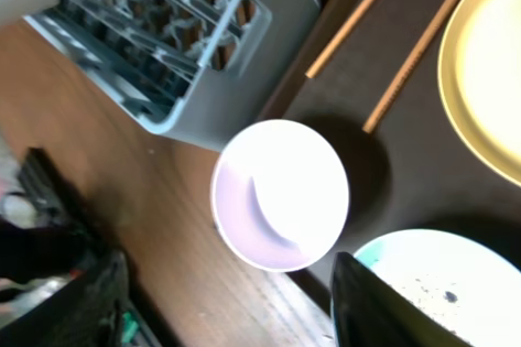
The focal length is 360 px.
How should the TCP move vertically in its camera image, up or down, to point straight at the yellow plate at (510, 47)?
Up.
Is the yellow plate left or right of the robot hand?
Right.
